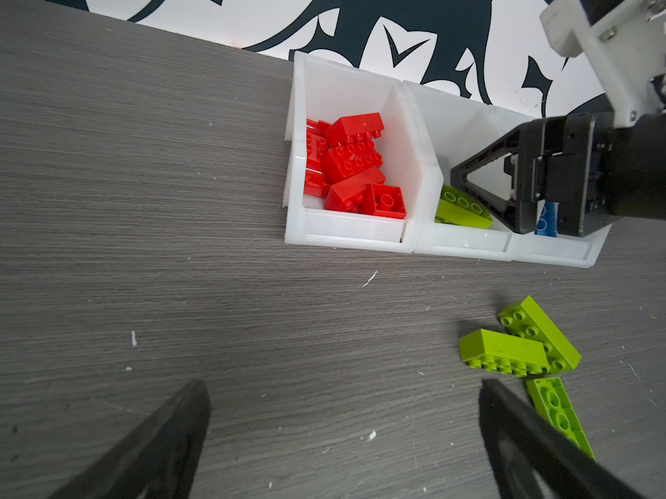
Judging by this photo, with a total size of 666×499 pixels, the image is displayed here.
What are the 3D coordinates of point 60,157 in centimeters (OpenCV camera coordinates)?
(-23.3, -7.4, 24.3)

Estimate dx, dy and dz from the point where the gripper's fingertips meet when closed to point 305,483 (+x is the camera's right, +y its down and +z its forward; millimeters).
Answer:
(-19, 92, 88)

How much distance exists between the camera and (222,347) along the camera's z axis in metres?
0.21

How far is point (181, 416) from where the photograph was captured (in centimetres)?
8.4

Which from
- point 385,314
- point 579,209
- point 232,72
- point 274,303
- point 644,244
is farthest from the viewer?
point 644,244

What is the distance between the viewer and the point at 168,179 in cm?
26.1

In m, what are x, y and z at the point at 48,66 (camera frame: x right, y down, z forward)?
(-0.290, -0.175, 0.287)

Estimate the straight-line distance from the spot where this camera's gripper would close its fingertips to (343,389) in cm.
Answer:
13.0

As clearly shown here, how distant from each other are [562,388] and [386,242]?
201mm

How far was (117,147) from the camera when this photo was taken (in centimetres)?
26.2

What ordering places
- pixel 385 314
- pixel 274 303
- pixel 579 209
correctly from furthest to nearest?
1. pixel 385 314
2. pixel 274 303
3. pixel 579 209

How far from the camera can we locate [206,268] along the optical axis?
0.757 ft

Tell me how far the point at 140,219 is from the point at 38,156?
10.0cm

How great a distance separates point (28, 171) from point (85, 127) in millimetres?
60

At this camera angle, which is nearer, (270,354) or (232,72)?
(270,354)

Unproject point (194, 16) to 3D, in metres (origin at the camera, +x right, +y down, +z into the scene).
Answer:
(-0.196, -0.310, 0.389)

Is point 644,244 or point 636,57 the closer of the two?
point 636,57

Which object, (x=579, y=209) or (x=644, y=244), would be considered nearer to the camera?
(x=579, y=209)

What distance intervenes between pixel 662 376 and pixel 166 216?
542mm

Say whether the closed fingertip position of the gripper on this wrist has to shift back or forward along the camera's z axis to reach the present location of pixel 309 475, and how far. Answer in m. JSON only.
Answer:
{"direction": "forward", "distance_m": 0.090}

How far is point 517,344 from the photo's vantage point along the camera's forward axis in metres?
0.24

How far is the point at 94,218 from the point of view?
227mm

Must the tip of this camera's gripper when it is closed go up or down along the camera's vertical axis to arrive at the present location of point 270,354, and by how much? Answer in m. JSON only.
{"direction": "down", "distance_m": 0.026}

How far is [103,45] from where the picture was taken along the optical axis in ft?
1.06

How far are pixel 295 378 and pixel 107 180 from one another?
0.735 ft

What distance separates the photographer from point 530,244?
28.8cm

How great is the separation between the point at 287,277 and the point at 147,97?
0.25m
